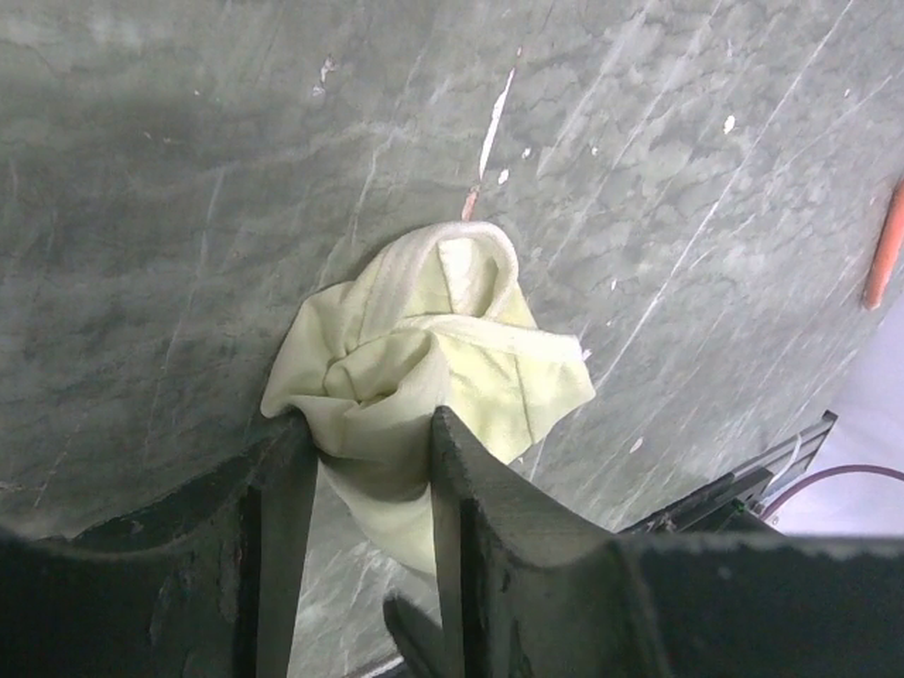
Operator: how much to nudge the hand left or right for the cream-white underwear
Give it in cm. Tell me briefly.
Robot: For the cream-white underwear: 1.5 centimetres right.
Operator: What forward advance puts the fingertips level with the small orange stick, in cm? Tell me briefly.
Robot: Approx. 23.2 centimetres.
Operator: Left or right of the claw is the small orange stick? Tell me briefly.
Robot: Should be right.
